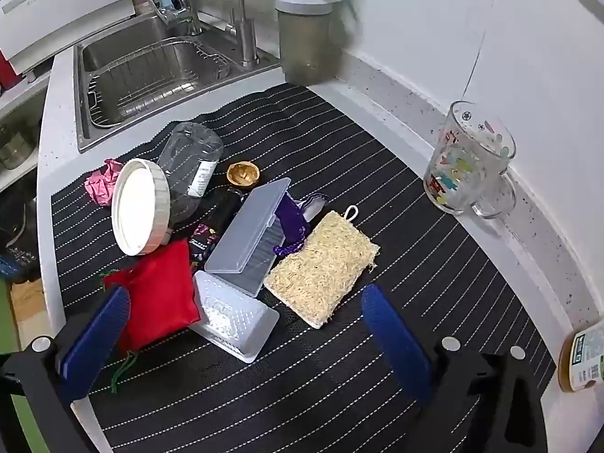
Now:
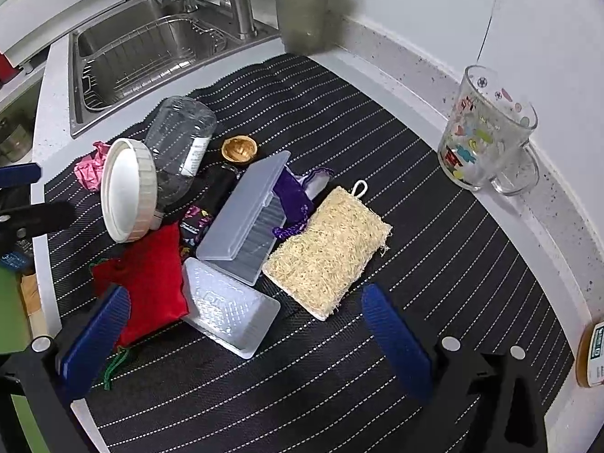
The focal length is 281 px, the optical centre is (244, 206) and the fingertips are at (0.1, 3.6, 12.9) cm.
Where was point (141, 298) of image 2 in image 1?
[152, 306]
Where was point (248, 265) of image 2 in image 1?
[252, 279]
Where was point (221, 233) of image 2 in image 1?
[228, 250]
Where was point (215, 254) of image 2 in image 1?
[224, 268]
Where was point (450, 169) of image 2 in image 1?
[434, 195]
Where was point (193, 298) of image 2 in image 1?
[203, 306]
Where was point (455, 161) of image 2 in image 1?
[439, 188]
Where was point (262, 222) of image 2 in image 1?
[265, 241]
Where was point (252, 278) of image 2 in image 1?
[254, 291]
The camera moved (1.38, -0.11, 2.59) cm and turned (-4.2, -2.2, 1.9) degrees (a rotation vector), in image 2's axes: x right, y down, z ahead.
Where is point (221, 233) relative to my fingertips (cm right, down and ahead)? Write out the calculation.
In image 1: (228, 250)
Lens distortion: small
Corrected for the turn = (228, 250) rotated by (4.2, 2.2, -1.9) degrees = (240, 229)
Disparity in x = 240 - 221 = 19 px
Pixels from centre = 240 - 244 = -4 px
Depth = (focal length * move right - pixels from centre * move ahead) / disparity = (281 * 1.38 - (-4) * 2.59) / 19 = (387.78 - (-10.36)) / 19 = 398.14 / 19 = 21.0 cm
Right of the camera = (x - centre x) * depth / focal length = (221 - 244) * 21.0 / 281 = -1.7 cm
Down from the camera = (y - centre y) * depth / focal length = (233 - 206) * 21.0 / 281 = 2.0 cm
From the fingertips = (right, down, depth) - fingertips = (-1.7, 2.0, 21.0) - (0.1, 3.6, 12.9) = (-1.8, -1.6, 8.1) cm
Would closing now pinch that exact spot? no
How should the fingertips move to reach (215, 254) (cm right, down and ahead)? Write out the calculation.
In image 1: (224, 268)
Lens distortion: small
Corrected for the turn = (224, 268) rotated by (4.2, 2.2, -1.9) degrees = (237, 247)
Disparity in x = 237 - 215 = 22 px
Pixels from centre = 237 - 244 = -7 px
Depth = (focal length * move right - pixels from centre * move ahead) / disparity = (281 * 1.38 - (-7) * 2.59) / 22 = (387.78 - (-18.13)) / 22 = 405.91 / 22 = 18.5 cm
Right of the camera = (x - centre x) * depth / focal length = (215 - 244) * 18.5 / 281 = -1.9 cm
Down from the camera = (y - centre y) * depth / focal length = (254 - 206) * 18.5 / 281 = 3.2 cm
From the fingertips = (right, down, depth) - fingertips = (-1.9, 3.2, 18.5) - (0.1, 3.6, 12.9) = (-2.0, -0.4, 5.6) cm
Would closing now pinch that exact spot? no
